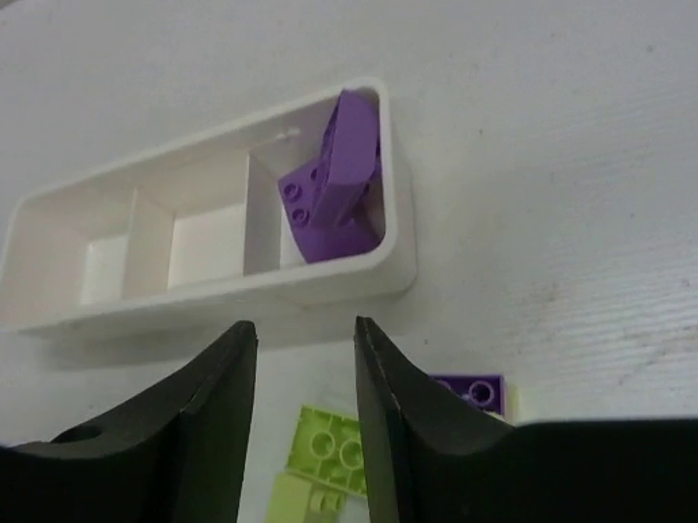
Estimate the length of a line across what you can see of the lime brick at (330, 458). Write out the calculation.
True size ≈ 3.1 cm
Edge pixels: (324, 484), (343, 415)
Size in pixels = √((343 − 324)² + (484 − 415)²) = 72 px
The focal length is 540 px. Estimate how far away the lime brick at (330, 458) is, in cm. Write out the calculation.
Distance from the camera = focal length × true size ÷ size in pixels = 540 × 3.1 ÷ 72 = 23.2 cm
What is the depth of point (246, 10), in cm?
41.7
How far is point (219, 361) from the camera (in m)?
0.109
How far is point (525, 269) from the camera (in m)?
0.253
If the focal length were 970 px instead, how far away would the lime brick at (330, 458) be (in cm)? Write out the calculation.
Distance from the camera = focal length × true size ÷ size in pixels = 970 × 3.1 ÷ 72 = 41.8 cm
